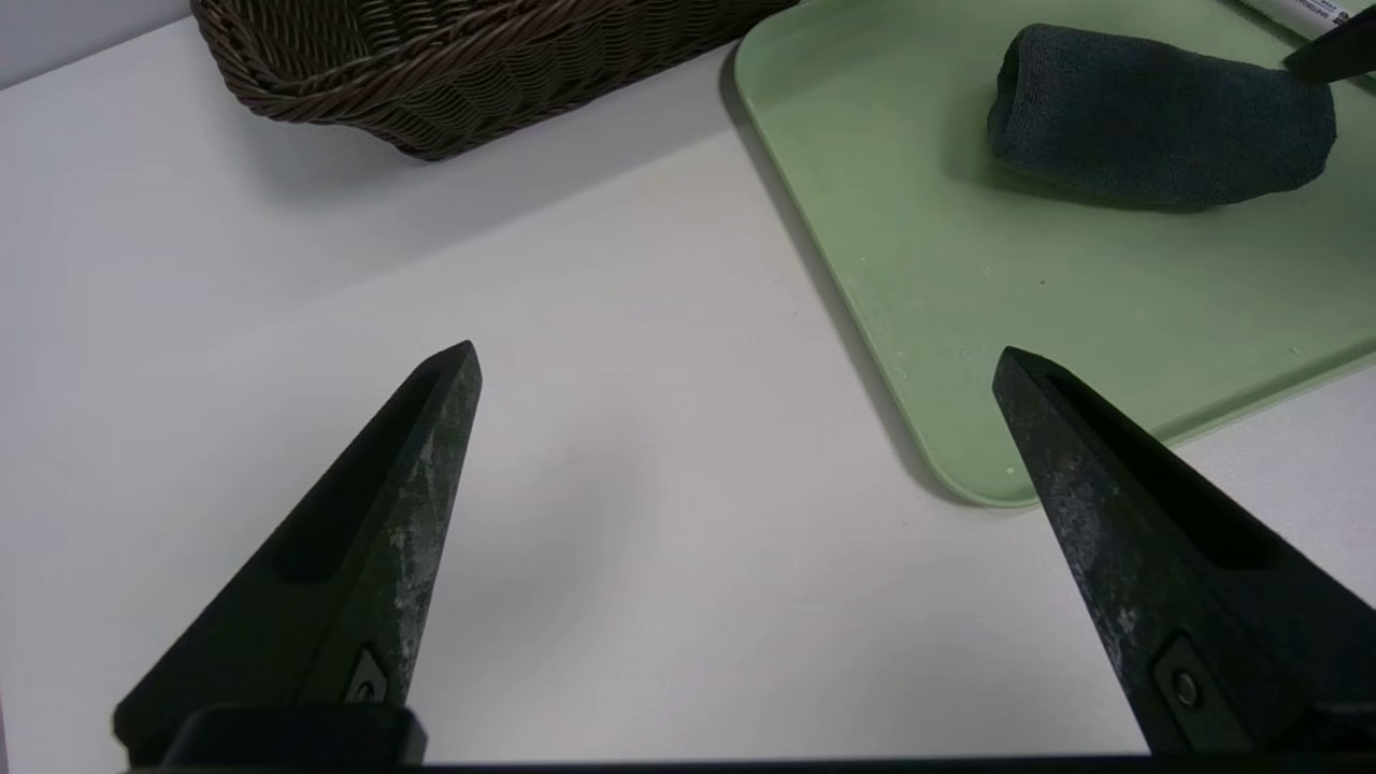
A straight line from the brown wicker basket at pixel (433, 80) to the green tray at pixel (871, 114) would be 208 mm long.
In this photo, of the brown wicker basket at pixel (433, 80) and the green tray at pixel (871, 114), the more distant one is the green tray.
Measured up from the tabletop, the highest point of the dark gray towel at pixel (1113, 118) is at 49 mm.
